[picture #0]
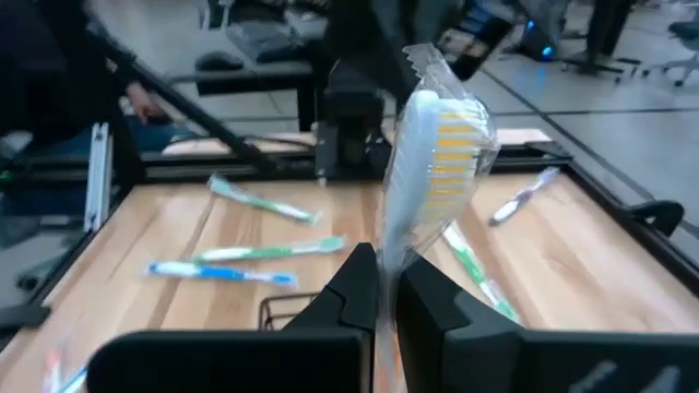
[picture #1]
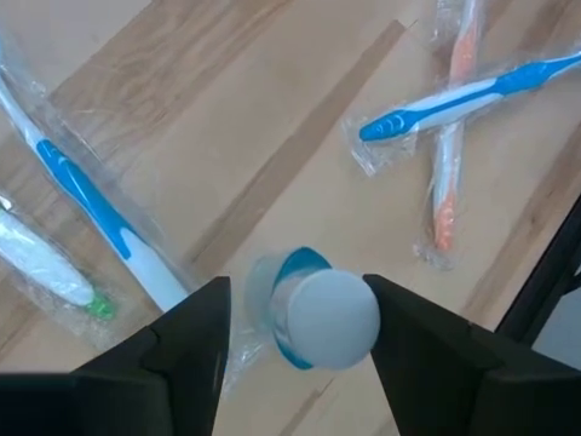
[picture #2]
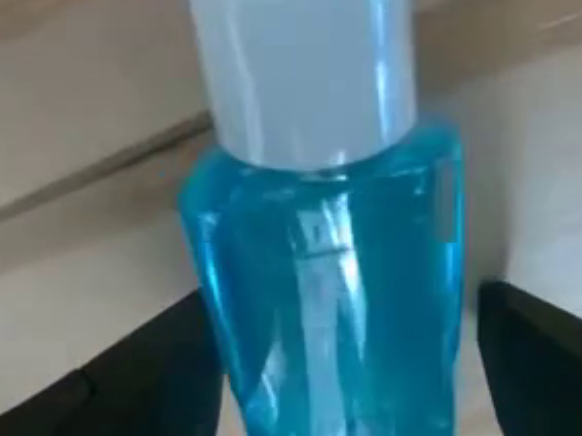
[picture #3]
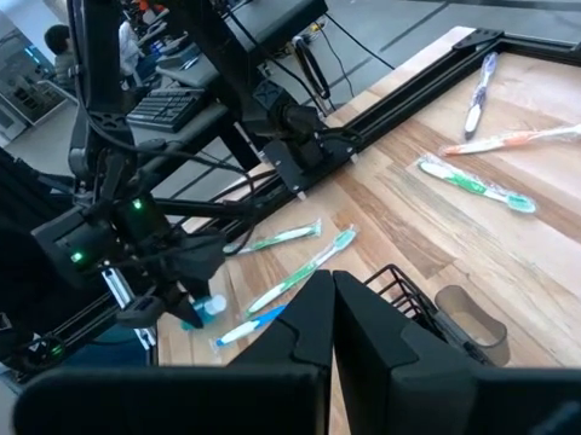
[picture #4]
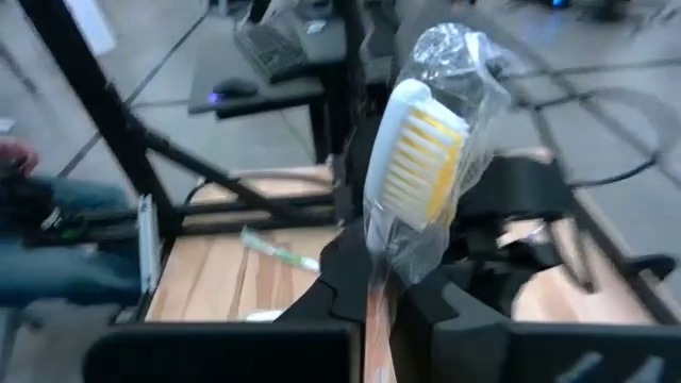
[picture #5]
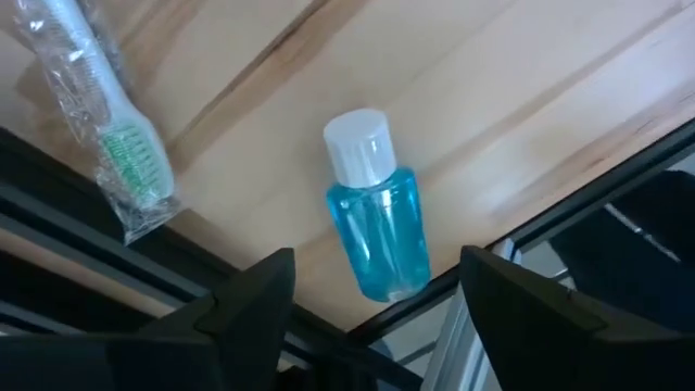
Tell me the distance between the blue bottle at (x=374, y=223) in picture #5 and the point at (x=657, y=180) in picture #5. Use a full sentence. The actual distance between the blue bottle at (x=374, y=223) in picture #5 and the point at (x=657, y=180) in picture #5 is close to 14.8 cm.
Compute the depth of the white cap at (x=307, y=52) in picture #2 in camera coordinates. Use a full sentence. The distance from the camera to the white cap at (x=307, y=52) in picture #2 is 6.7 cm.
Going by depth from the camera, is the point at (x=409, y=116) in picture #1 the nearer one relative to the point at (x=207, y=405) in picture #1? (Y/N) N
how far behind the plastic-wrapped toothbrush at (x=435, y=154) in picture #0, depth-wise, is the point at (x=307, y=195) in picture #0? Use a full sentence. Relative to the camera, the point at (x=307, y=195) in picture #0 is deeper than the plastic-wrapped toothbrush at (x=435, y=154) in picture #0 by 47.3 cm.
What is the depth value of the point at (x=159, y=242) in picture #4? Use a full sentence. The point at (x=159, y=242) in picture #4 sits 61.7 cm from the camera.
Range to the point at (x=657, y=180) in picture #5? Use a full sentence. From the lens, the point at (x=657, y=180) in picture #5 is about 17.1 cm away.
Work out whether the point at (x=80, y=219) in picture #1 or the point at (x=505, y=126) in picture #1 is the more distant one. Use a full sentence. Of the point at (x=80, y=219) in picture #1 and the point at (x=505, y=126) in picture #1, the one with the larger depth is the point at (x=505, y=126) in picture #1.
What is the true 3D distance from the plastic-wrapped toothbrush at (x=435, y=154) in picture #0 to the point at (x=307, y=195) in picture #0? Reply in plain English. Straight-line distance, the plastic-wrapped toothbrush at (x=435, y=154) in picture #0 to the point at (x=307, y=195) in picture #0: 48.0 cm.
